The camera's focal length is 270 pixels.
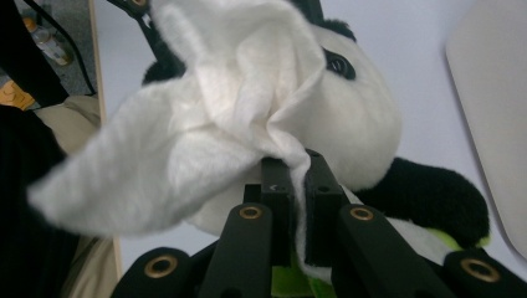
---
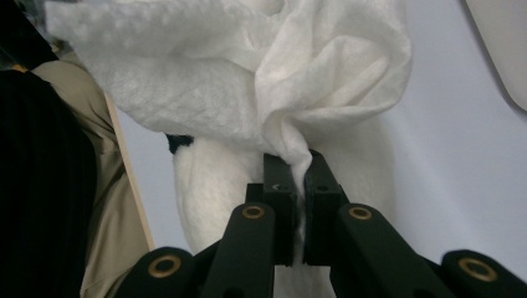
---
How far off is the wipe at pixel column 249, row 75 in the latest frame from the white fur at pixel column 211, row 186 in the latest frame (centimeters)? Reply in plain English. Straight line: 4.7 centimetres.
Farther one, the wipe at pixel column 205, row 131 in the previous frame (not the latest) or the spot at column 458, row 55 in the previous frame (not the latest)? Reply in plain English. That's the spot at column 458, row 55 in the previous frame (not the latest).
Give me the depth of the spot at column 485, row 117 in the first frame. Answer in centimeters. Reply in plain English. 23.6 centimetres.
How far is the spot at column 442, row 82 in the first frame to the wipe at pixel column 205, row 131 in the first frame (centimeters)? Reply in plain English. 28.2 centimetres or so.
